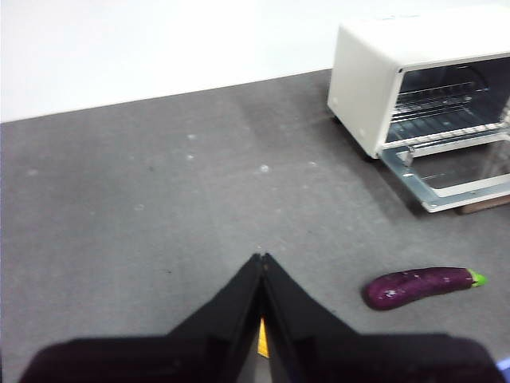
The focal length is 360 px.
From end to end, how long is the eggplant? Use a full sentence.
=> A ruler laid along the eggplant would read about 15.0 centimeters.
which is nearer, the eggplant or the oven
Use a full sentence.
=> Checking the eggplant against the oven, the one with less depth is the eggplant.
